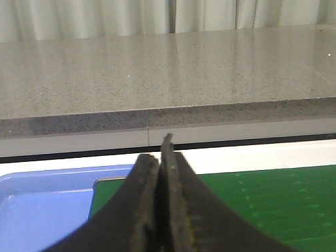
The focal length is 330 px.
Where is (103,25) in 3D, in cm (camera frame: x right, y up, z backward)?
(-22.7, 35.0, -113.4)

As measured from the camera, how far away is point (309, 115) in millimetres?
625

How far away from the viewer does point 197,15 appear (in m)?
1.149

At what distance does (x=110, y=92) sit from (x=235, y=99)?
25.1cm

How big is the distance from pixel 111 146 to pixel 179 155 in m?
0.534

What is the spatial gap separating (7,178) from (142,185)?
507mm

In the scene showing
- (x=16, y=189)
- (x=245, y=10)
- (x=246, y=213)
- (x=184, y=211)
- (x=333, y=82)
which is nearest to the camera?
(x=184, y=211)

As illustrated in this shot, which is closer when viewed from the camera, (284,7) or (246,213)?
(246,213)

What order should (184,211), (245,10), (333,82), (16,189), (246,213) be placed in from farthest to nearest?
(245,10) > (333,82) > (16,189) > (246,213) > (184,211)

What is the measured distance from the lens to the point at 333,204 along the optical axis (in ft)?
1.315

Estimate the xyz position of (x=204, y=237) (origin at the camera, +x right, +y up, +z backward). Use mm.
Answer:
(7, -20, -64)

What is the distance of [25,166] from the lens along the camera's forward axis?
1.991 feet

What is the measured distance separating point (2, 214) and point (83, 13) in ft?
2.542

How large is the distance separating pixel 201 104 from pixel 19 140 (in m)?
0.339

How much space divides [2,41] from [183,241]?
4.077 ft

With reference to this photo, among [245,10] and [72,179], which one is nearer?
[72,179]

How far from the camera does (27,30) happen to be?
1125mm

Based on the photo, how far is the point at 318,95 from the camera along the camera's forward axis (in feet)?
1.992

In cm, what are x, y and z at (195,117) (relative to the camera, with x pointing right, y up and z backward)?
(5.0, 1.6, -61.0)

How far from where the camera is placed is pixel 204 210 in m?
0.076

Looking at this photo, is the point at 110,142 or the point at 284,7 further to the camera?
the point at 284,7

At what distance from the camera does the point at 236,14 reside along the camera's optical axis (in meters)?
1.161

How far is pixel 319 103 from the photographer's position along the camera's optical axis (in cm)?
61.1
